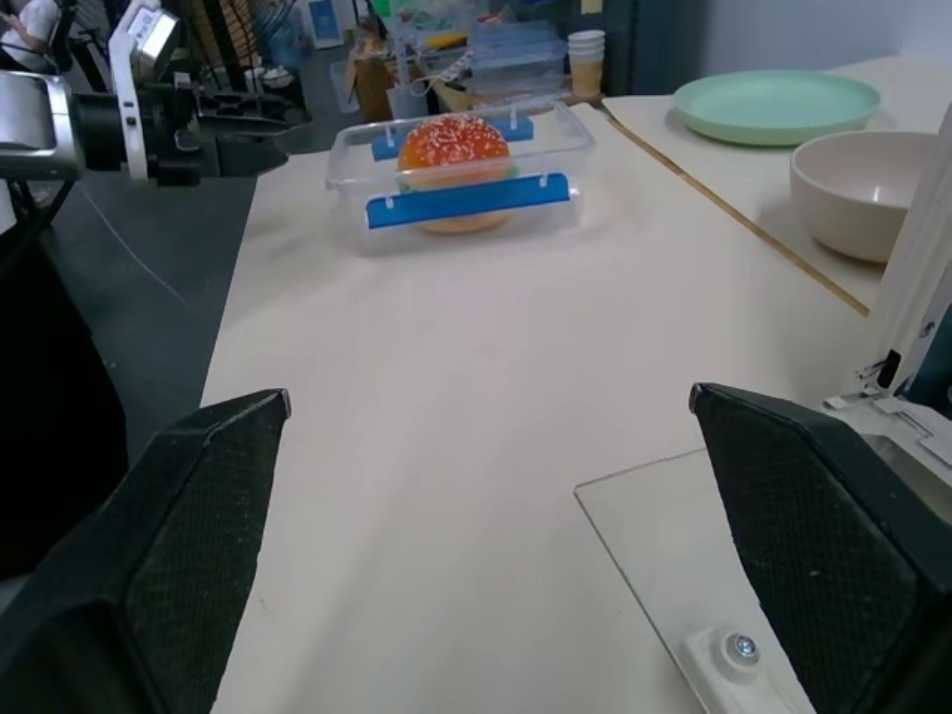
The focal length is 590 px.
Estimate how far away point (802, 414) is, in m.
0.078
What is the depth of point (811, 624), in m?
0.069
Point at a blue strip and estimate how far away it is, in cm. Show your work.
Position in the image: (524, 192)
Edges: (366, 214), (566, 185)
Apparent span = sqrt((566 - 366)^2 + (214 - 185)^2) = 202 px
Real span: about 14.7 cm
Distance from the camera = focal length * real span / apparent span = 590 * 14.7 / 202 = 42.9 cm
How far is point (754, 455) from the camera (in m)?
0.082
